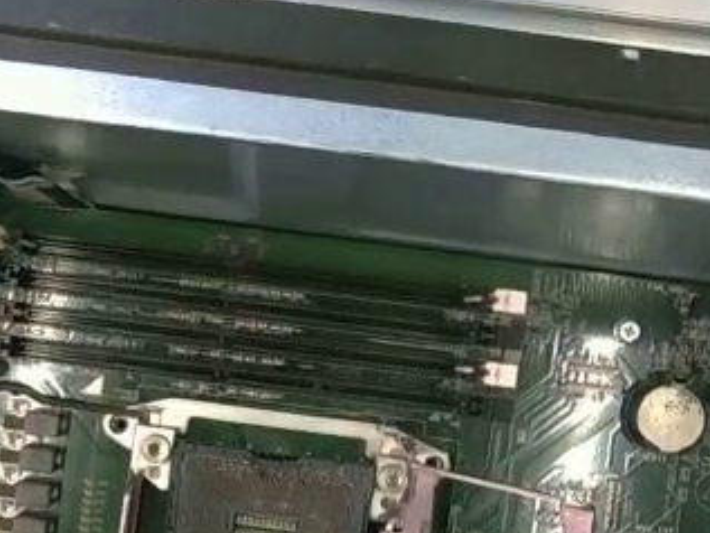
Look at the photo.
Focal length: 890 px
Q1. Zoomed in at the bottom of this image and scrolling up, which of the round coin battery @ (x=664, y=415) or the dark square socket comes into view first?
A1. the dark square socket

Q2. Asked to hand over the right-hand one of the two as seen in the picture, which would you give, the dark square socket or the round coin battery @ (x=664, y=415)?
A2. the round coin battery

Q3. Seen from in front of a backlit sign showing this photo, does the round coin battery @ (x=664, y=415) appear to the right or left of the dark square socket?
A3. right

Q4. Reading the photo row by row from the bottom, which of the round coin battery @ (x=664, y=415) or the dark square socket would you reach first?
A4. the dark square socket

